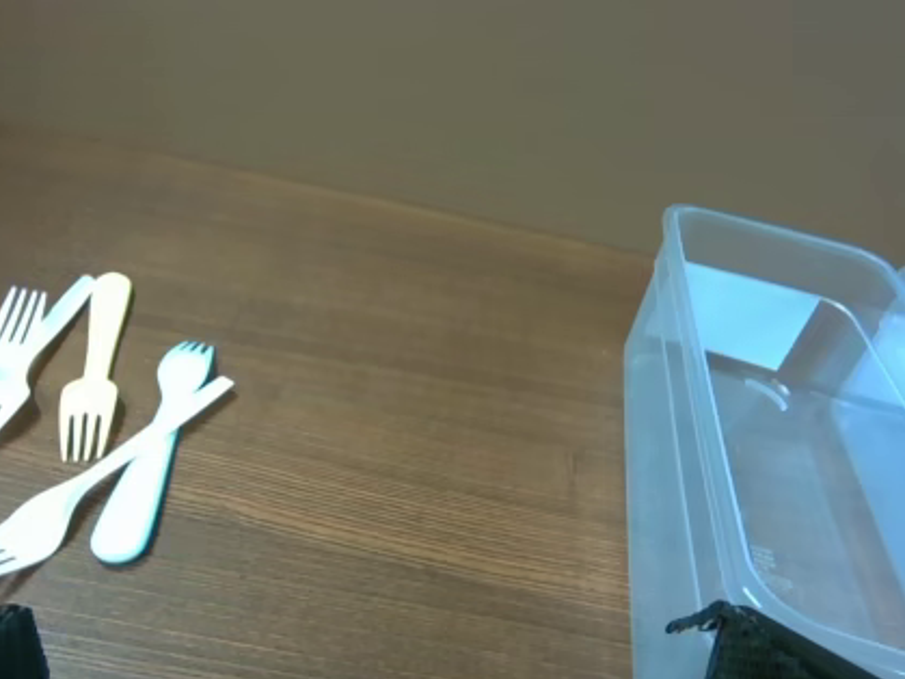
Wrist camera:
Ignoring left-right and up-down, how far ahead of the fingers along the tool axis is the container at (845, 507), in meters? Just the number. 0.243
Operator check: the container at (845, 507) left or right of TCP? right
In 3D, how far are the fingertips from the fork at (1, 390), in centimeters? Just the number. 30.2
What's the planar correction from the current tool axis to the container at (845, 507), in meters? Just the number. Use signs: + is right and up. 0.255, -0.152
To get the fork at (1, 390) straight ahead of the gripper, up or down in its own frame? down
